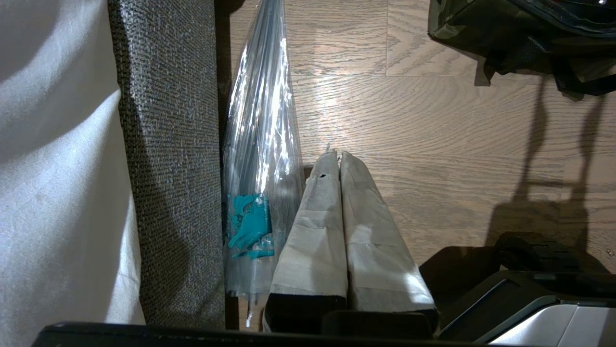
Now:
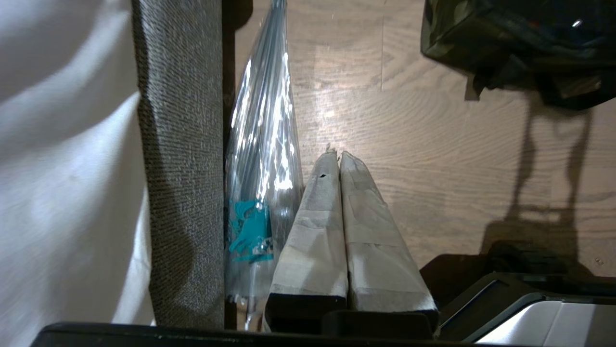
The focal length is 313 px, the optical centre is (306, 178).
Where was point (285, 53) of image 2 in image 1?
[283, 38]
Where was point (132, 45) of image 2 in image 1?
[109, 37]
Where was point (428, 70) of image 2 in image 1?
[436, 53]
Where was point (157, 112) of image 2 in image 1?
[142, 111]
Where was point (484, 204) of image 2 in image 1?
[493, 194]
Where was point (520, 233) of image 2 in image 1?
[529, 225]
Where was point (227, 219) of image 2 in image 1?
[226, 214]
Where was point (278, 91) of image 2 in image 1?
[276, 79]
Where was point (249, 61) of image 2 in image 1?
[245, 48]
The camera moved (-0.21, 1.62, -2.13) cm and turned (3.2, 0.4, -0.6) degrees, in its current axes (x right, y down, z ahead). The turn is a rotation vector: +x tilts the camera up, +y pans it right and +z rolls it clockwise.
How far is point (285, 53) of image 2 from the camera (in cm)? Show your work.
In image 1: (283, 38)
Lens distortion: small
Without the rotation = (283, 38) rotated by (-3.2, -0.4, 0.6) degrees = (283, 58)
Parallax in y = 58 - 53 = 5 px, too small to triangulate
Estimated depth ≈ 53.5 cm
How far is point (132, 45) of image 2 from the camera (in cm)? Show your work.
In image 1: (109, 37)
Lens distortion: small
Without the rotation = (109, 37) rotated by (-3.2, -0.4, 0.6) degrees = (112, 55)
Parallax in x = 112 - 132 = -20 px
Pixels from centre = 112 - 306 = -194 px
Depth = (focal length × move right - pixels from centre × move ahead) / parallax = (313 × (-0.21) - (-194) × (-2.13)) / (-20) = (-65.73 - 413.22) / (-20) = -478.95 / (-20) = 23.9 cm
